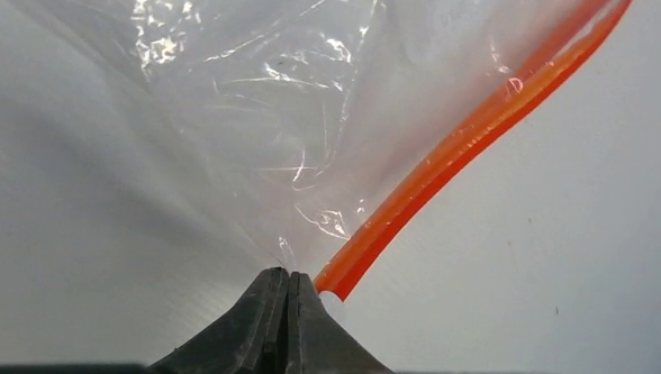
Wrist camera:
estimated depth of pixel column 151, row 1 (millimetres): 145
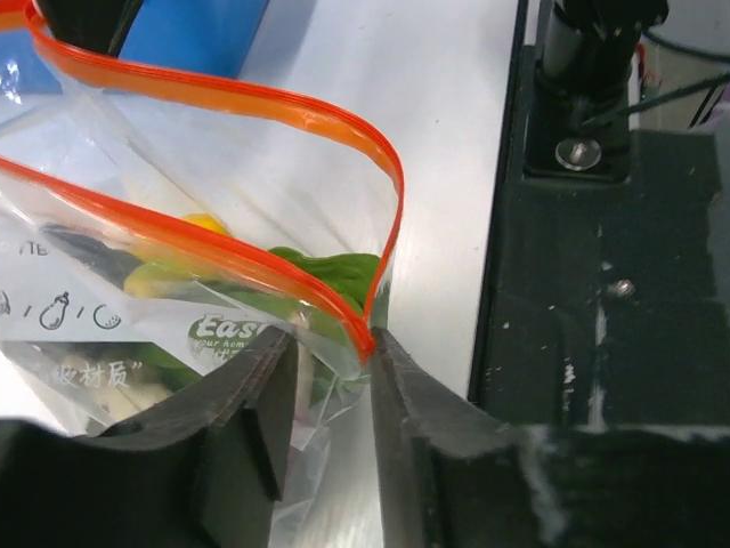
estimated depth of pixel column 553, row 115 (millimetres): 379
